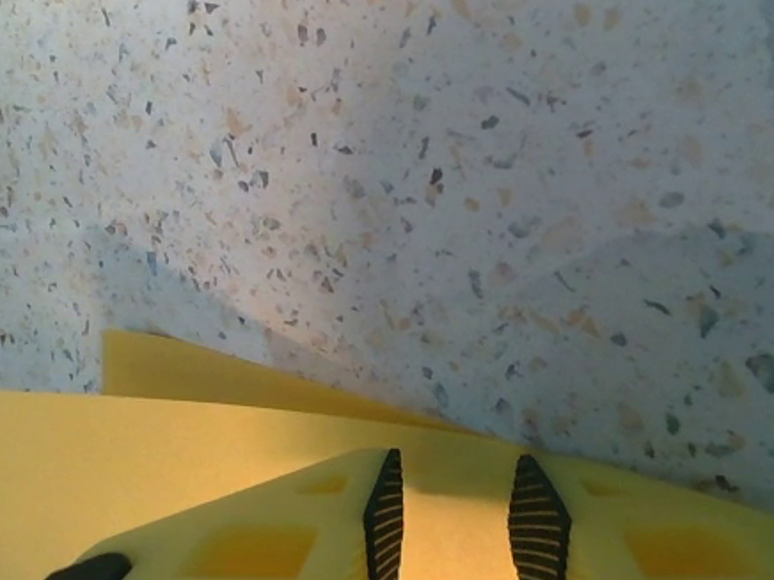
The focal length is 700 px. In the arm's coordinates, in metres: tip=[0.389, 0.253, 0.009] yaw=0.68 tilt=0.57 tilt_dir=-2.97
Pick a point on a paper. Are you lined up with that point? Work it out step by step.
Paper: at (96, 465)
Where the gripper would land: (475, 473)
Error right in the picture ≈ -0.091 m
Error up in the picture ≈ -0.025 m
Picture right, in the arm's axes = (cos(yaw), sin(yaw)) = (cos(0.68), sin(0.68)) = (0.778, 0.629)
Picture up, in the arm's axes = (-sin(yaw), cos(yaw)) = (-0.629, 0.778)
Move = error right · picture right + error up · picture up = -0.091 · (0.778, 0.629) + (-0.025) · (-0.629, 0.778) = (-0.055, -0.077) m
Goal = tip + move = (0.389, 0.253) + (-0.055, -0.077) = (0.334, 0.176) m
Distance to move = √((-0.055)² + (-0.077)²) = 0.095 m
Lined up (within 0.02 m)? 0.095 ≥ 0.02, so no
